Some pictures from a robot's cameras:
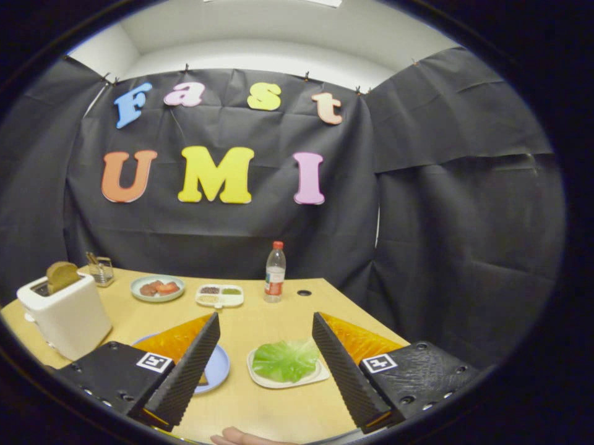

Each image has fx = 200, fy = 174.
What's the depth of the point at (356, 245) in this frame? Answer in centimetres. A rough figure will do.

Depth: 105 cm.

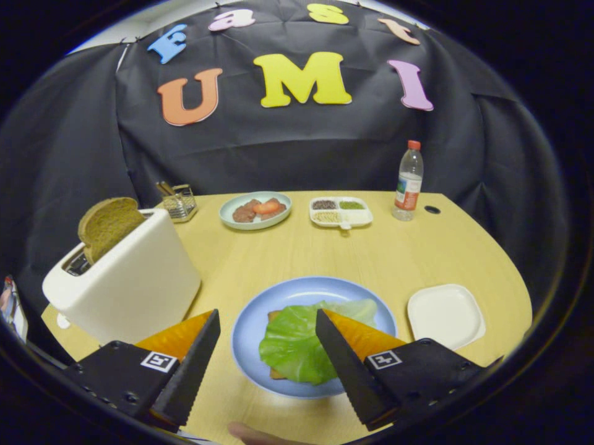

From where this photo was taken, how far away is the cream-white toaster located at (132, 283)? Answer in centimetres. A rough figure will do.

It's roughly 15 cm from the lens.

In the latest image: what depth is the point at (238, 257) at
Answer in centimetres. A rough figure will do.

The point at (238, 257) sits about 38 cm away.

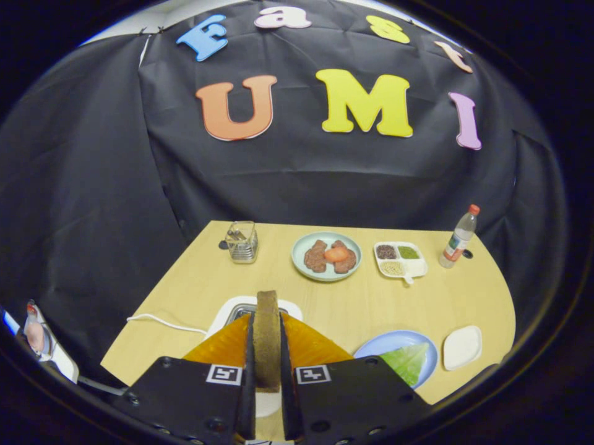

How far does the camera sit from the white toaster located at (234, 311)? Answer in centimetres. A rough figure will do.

I'd say 25 cm.

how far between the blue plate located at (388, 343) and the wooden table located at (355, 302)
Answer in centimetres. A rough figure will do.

~15 cm

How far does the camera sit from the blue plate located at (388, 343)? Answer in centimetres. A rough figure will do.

Roughly 30 cm from the viewpoint.

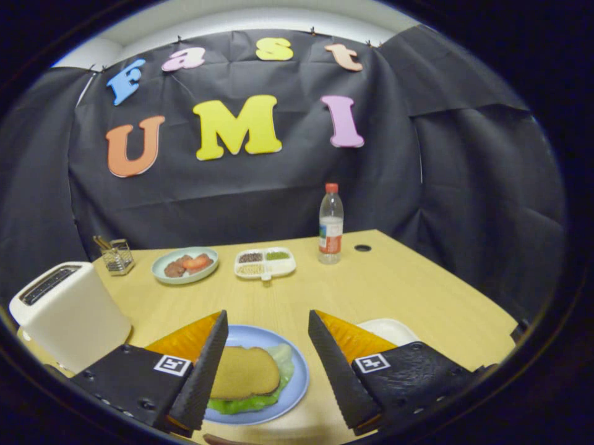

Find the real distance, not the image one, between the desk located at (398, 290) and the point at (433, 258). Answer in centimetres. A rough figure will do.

69 cm

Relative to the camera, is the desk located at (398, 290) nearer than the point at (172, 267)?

yes

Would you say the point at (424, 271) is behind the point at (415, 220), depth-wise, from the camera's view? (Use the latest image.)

no

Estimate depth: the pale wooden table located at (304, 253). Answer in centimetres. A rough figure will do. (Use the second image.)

It's roughly 39 cm from the lens.

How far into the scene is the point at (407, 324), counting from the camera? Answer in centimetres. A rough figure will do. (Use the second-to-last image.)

34 cm, roughly.

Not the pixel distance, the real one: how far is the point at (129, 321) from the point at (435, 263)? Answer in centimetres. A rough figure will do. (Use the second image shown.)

They're about 50 cm apart.

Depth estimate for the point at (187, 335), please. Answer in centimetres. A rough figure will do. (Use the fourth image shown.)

Around 9 cm.

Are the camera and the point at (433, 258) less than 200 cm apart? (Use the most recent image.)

yes

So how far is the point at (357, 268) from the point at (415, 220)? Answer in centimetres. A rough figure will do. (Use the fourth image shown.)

66 cm

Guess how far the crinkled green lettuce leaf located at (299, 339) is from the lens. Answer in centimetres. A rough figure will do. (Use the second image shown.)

It's about 18 cm away.

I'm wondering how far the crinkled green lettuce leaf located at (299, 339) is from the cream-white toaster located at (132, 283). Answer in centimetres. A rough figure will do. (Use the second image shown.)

20 cm

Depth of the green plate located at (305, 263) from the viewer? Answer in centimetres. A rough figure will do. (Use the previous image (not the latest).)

About 54 cm.

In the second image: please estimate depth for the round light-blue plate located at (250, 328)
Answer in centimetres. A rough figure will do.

The depth is 21 cm.

